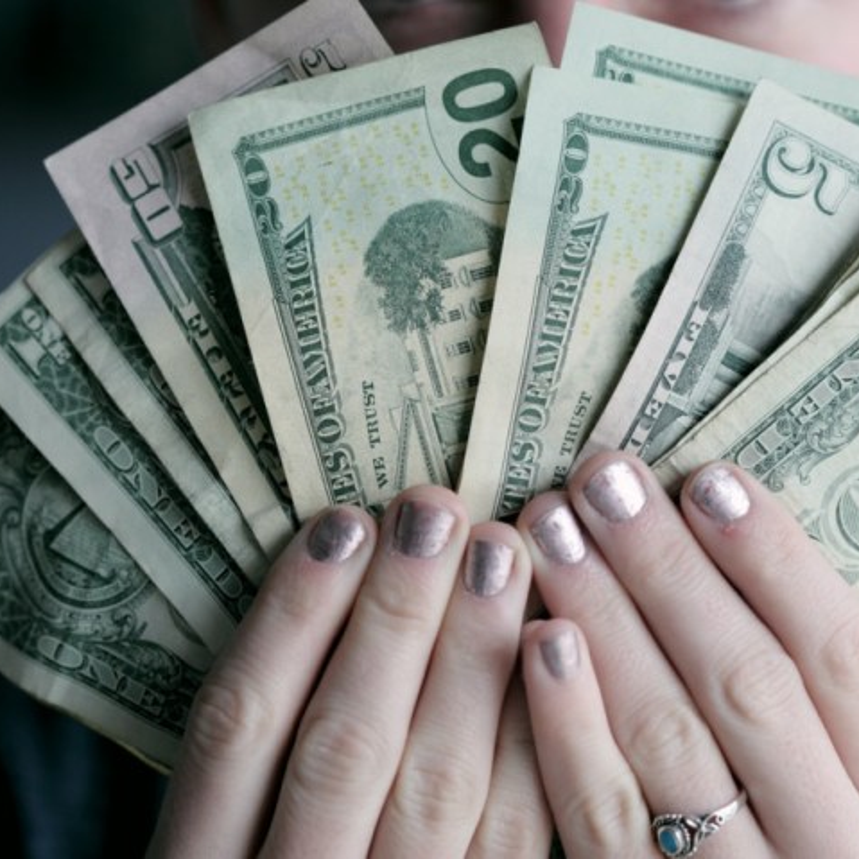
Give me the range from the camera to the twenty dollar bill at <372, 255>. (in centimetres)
41.3
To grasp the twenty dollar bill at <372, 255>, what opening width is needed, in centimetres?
5.3
